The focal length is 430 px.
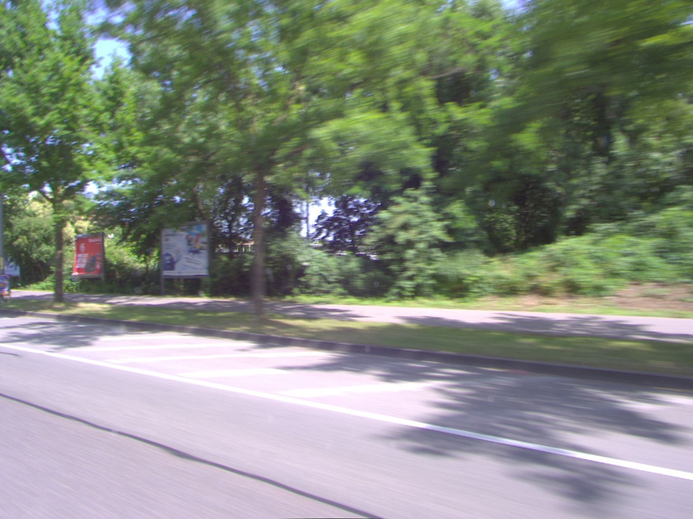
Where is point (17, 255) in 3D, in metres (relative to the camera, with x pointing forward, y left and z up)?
(32.45, 25.79, 0.26)

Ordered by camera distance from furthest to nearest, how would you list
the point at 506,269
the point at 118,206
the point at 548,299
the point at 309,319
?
the point at 118,206 → the point at 506,269 → the point at 548,299 → the point at 309,319

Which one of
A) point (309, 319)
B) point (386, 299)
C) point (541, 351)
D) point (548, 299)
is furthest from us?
point (386, 299)

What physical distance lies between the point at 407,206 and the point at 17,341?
38.8 feet

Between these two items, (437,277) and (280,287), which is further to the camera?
(280,287)

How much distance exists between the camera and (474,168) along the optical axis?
789cm

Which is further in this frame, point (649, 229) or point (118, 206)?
point (118, 206)

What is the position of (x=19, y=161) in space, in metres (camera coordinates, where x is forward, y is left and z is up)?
(15.32, 12.05, 3.46)

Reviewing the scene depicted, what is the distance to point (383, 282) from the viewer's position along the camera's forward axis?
15471 mm

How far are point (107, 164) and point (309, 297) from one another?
864 cm

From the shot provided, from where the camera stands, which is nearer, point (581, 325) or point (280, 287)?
point (581, 325)

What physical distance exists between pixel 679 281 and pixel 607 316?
3113mm

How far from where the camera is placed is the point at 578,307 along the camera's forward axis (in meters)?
12.1

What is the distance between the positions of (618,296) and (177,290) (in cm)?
2021

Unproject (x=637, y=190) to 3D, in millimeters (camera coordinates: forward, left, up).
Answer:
(16140, -10725, 2448)

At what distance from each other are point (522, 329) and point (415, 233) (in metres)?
5.85

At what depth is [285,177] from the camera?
52.8 feet

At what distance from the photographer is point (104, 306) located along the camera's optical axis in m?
15.1

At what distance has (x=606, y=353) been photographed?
7.12 metres

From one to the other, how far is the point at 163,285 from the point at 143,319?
1262cm

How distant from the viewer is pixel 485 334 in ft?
29.7

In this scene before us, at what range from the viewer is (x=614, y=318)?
10.6 m

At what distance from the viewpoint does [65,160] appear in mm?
14746
